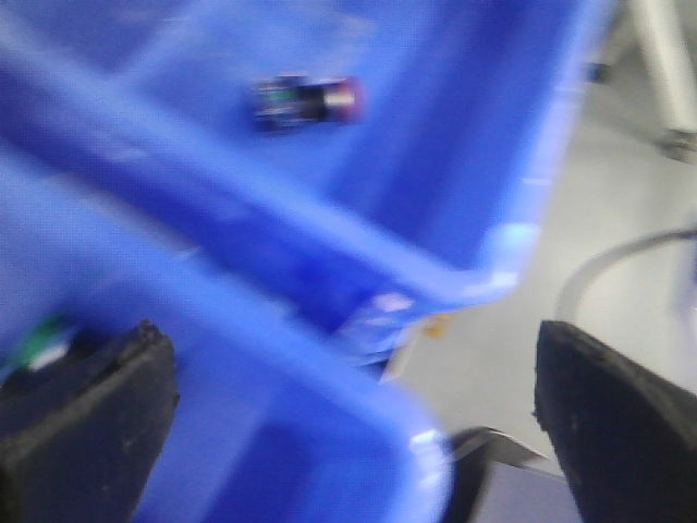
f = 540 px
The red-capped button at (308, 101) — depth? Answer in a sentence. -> Its depth is about 15.6 inches.
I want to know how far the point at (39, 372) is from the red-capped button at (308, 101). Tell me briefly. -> Approximately 9.6 inches.
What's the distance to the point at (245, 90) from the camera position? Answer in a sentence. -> It's about 16.2 inches away.
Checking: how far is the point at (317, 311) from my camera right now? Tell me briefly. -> Maybe 12.1 inches.
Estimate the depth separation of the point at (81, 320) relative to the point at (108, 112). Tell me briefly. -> 3.3 inches behind.
